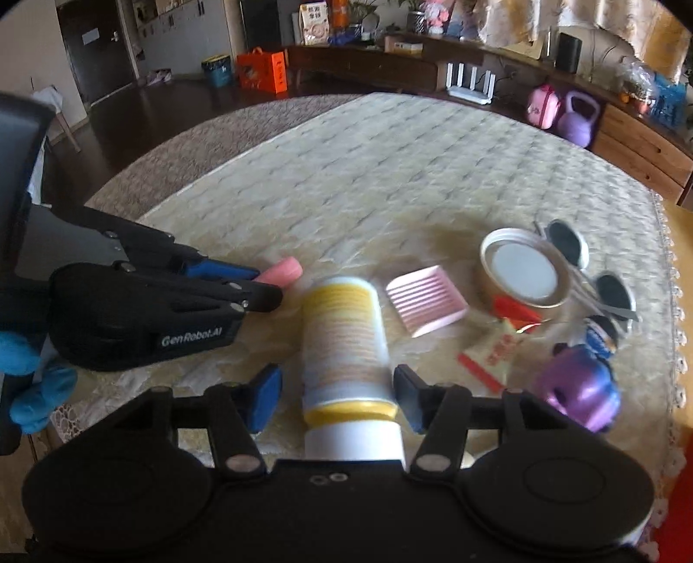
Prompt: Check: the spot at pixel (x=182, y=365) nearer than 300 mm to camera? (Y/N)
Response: Y

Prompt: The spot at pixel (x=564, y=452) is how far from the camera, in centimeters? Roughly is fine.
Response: About 5 cm

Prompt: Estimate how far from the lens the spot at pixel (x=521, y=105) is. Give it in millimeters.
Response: About 1315 mm

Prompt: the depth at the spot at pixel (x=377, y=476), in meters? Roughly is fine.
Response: About 0.05 m

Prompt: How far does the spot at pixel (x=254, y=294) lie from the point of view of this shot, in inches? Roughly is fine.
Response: About 7 in

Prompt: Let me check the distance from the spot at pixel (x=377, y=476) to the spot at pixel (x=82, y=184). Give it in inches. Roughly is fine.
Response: About 95 in

